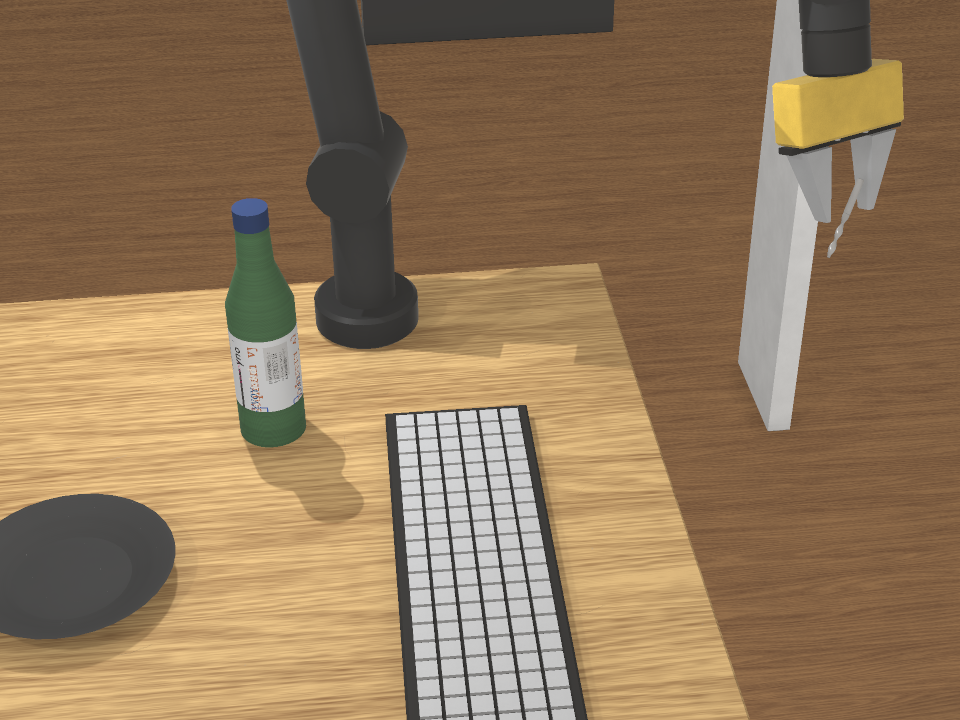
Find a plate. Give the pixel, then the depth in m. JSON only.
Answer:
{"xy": [79, 564], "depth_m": 1.267}

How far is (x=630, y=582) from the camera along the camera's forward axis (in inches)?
49.21

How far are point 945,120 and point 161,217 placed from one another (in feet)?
6.432

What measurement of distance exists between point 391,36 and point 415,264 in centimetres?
116.6

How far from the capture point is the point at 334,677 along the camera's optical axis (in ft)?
3.836

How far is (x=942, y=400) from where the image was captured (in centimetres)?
296.2

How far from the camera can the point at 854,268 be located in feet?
10.989

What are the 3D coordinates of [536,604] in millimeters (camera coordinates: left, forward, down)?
(-44, 1207, 190)

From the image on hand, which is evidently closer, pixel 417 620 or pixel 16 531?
pixel 417 620

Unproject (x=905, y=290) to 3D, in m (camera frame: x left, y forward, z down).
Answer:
(-0.899, 3.277, -0.147)

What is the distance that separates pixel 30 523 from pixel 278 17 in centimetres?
339.4

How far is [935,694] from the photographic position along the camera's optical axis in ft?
7.736

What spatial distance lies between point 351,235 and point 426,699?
503 millimetres

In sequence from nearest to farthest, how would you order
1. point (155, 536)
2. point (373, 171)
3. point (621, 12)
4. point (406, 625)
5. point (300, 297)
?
point (406, 625), point (155, 536), point (373, 171), point (300, 297), point (621, 12)

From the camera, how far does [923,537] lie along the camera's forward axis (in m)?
2.646

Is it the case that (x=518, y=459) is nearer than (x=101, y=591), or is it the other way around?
(x=101, y=591)

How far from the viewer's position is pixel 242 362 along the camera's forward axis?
4.422ft

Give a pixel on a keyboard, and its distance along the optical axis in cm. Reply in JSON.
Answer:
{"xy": [477, 570], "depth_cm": 124.3}

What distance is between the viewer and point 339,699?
115.1 centimetres
